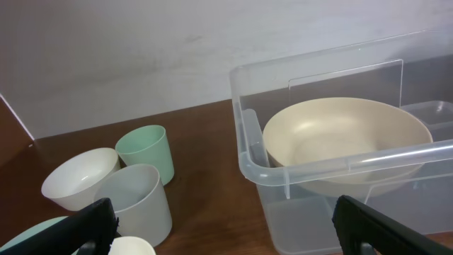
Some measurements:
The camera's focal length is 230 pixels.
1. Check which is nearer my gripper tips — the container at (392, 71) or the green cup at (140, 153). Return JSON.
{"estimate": "green cup"}
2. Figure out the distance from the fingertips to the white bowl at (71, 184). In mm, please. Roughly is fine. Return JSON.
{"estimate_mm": 410}
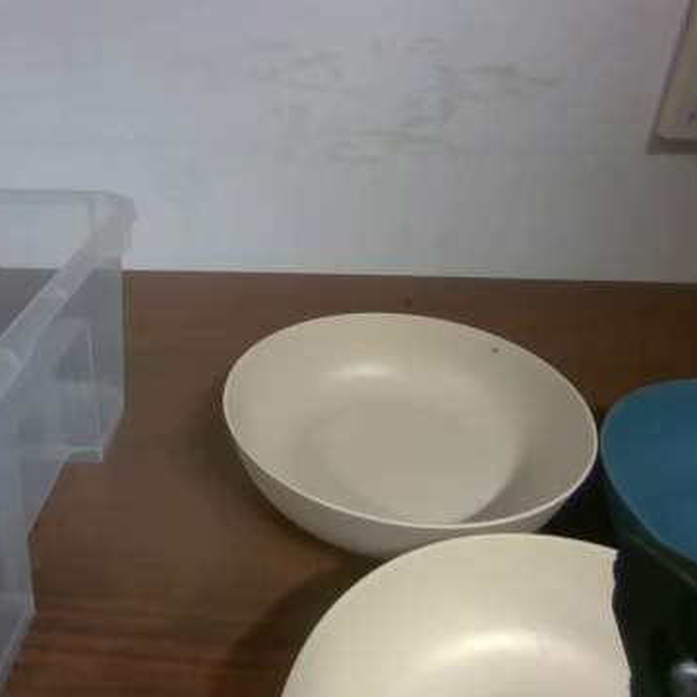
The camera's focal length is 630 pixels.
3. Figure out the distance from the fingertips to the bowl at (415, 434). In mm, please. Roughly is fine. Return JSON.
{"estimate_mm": 316}
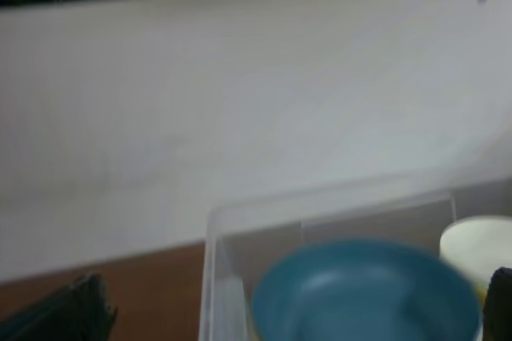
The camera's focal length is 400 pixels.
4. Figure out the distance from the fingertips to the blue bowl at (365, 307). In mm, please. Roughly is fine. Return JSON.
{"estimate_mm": 348}
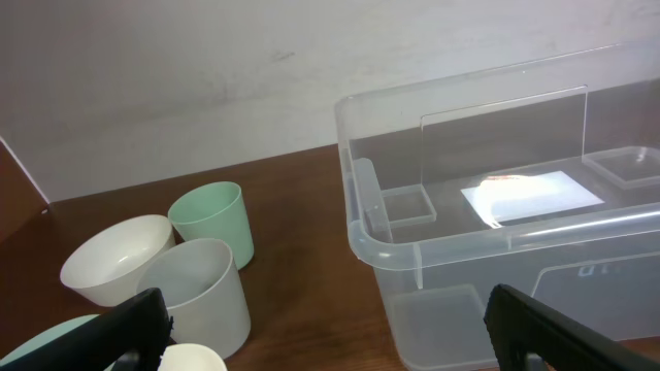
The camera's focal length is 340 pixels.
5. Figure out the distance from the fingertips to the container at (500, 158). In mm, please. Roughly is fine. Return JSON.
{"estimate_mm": 394}
